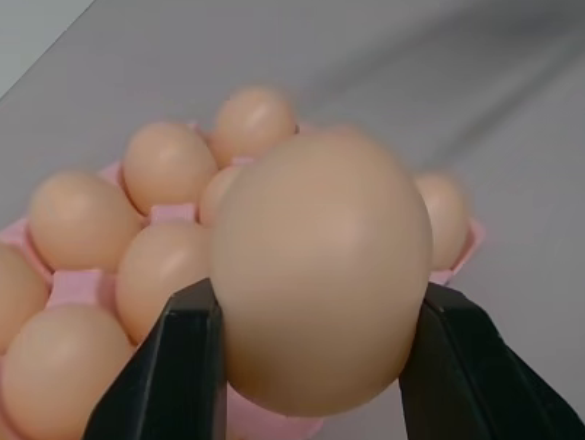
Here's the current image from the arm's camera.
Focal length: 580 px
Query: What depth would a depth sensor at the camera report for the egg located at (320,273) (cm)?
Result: Looks like 8.3 centimeters.
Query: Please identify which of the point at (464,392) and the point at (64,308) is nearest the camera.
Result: The point at (464,392) is closest.
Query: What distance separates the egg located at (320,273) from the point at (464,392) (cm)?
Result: Best guess: 2.5 centimeters.
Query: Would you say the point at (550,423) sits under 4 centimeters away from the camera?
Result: No
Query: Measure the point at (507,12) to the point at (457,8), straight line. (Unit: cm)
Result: They're about 3.5 centimeters apart.
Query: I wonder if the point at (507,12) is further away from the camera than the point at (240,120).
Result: Yes
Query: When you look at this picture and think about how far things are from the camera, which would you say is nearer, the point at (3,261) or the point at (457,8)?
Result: It's the point at (3,261).
